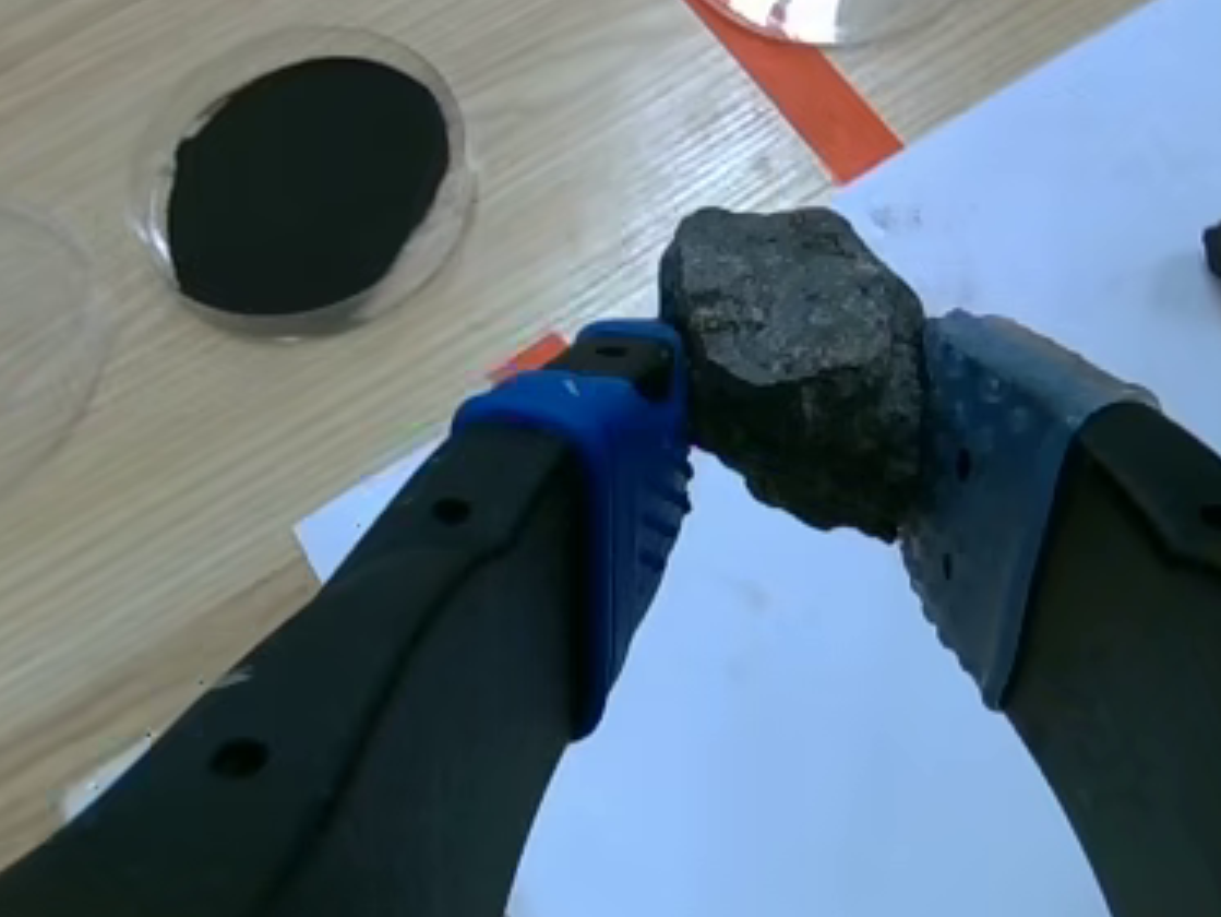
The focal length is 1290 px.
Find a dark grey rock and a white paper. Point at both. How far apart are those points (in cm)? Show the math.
Dark grey rock: at (810, 384), depth: about 13.1 cm
White paper: at (810, 908), depth: about 25.5 cm
Gap in the image plane: about 10.4 cm
Depth gap = 25.5 - 13.1 = 12.4 cm
Distance = sqrt(gap in the image plane^2 + depth gap^2) = sqrt(10.4^2 + 12.4^2) = 16.2 cm
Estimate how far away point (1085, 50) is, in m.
0.34
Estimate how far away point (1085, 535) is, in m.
0.11
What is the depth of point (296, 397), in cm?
30.8
